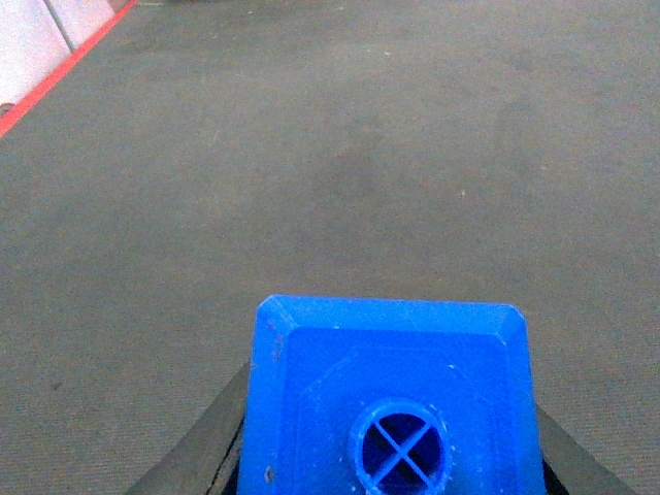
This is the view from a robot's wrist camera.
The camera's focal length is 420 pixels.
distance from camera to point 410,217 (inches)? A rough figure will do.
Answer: 17in
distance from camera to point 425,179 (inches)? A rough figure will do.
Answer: 19in
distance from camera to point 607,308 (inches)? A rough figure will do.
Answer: 13in
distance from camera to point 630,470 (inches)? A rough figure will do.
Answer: 10in
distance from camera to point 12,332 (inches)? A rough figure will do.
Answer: 15in
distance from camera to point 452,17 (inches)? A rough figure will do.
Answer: 34in
